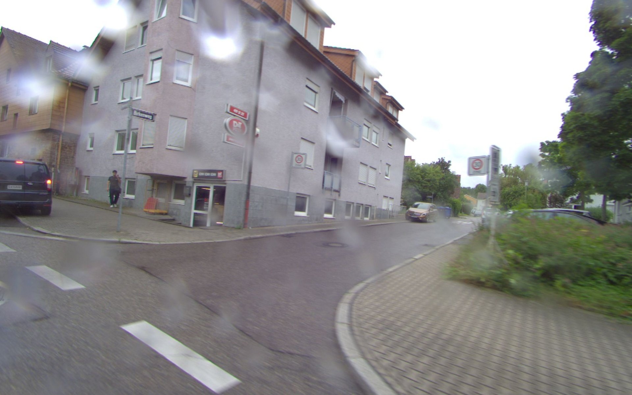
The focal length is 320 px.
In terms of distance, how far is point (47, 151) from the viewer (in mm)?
19821

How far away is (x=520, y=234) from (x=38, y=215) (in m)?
14.6

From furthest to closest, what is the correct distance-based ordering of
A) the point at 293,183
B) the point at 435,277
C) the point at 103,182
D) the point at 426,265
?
the point at 103,182
the point at 293,183
the point at 426,265
the point at 435,277

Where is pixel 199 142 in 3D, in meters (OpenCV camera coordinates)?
(-5.10, -2.66, 14.09)

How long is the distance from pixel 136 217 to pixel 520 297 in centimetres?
1364

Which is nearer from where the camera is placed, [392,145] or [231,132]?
[231,132]

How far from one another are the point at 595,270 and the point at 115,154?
20738 millimetres

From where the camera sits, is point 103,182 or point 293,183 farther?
point 103,182

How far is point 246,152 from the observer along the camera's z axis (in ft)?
41.1

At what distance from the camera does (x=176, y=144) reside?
46.5 ft

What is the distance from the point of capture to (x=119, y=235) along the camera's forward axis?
29.1 feet

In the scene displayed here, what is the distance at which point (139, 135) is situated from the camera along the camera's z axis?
1476 centimetres

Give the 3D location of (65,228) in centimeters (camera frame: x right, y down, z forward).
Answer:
(-722, 62, 929)

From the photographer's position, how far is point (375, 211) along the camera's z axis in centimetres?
2331

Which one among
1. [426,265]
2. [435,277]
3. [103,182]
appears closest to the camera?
[435,277]

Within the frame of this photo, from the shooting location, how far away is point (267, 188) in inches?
534

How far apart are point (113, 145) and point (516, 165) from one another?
71.0 meters

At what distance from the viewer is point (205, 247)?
348 inches

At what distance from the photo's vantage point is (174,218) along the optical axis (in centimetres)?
1475

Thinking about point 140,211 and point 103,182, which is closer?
point 140,211

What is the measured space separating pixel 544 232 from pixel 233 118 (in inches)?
396

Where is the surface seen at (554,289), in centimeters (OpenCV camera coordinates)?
(449, 152, 614)

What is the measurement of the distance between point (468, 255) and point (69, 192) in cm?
2314
